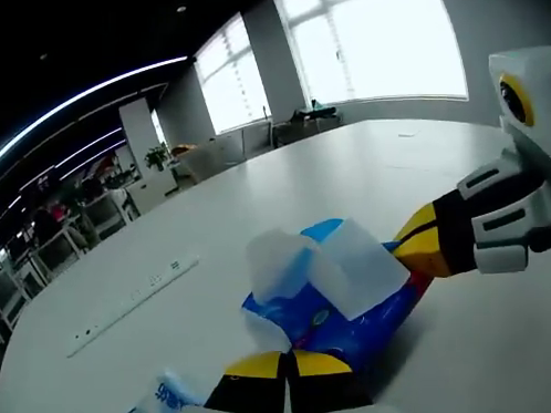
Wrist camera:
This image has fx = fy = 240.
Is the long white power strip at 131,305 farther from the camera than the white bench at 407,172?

no

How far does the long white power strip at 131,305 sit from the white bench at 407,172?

59.6 centimeters

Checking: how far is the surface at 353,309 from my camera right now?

11.9 centimeters

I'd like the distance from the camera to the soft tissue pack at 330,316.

12.2 centimeters

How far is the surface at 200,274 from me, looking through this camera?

31.9 centimeters

